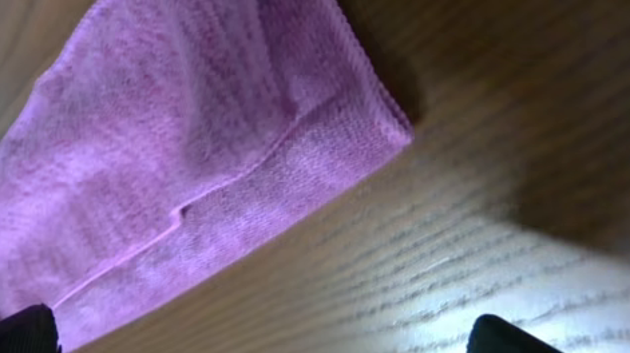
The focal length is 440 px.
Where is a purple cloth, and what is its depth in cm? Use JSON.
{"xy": [213, 114], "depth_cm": 13.8}
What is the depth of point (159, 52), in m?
0.146
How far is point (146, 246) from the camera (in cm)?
17.5
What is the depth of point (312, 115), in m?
0.128
